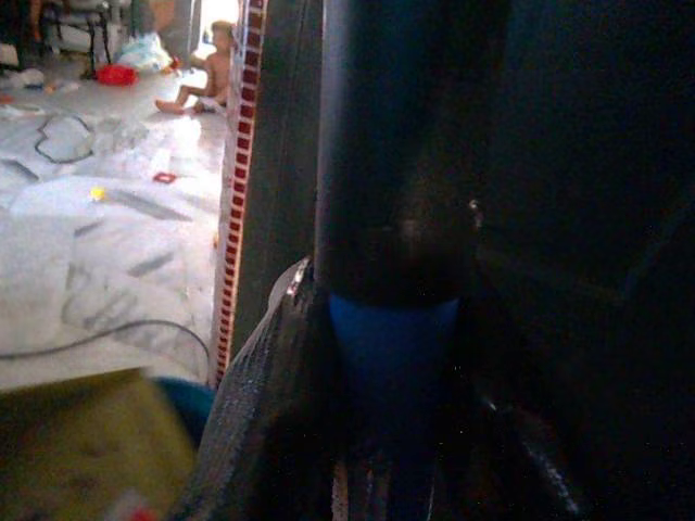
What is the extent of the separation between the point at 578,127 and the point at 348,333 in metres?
0.479

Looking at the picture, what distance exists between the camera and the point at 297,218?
61.5cm

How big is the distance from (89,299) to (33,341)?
0.169 meters

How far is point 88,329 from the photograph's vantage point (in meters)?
1.053

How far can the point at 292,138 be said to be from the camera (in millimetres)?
550

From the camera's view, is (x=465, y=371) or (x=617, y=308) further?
(x=617, y=308)

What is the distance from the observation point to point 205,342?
3.576 feet

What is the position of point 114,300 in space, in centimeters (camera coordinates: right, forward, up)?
(-61.5, 115.1, -12.2)

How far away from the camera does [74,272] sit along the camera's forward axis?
1.205 metres

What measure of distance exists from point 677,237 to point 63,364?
1119 millimetres

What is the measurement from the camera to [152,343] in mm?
1058

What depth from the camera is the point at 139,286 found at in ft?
3.974

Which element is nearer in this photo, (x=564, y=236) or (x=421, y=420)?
(x=421, y=420)

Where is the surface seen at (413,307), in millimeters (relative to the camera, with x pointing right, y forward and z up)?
(8, 60, -7)

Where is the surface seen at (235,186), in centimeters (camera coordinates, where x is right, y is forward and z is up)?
(-15.1, 57.8, 8.8)

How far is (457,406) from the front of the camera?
6.5cm

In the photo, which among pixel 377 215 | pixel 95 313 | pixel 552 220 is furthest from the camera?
pixel 95 313

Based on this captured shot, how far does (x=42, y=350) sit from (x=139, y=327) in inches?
7.82

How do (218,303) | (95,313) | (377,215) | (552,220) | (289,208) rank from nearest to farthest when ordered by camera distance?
(377,215) < (552,220) < (289,208) < (218,303) < (95,313)

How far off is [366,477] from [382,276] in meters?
0.037

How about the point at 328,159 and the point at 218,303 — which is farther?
the point at 218,303

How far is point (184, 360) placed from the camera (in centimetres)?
103.3

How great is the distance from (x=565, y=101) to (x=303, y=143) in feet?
0.967
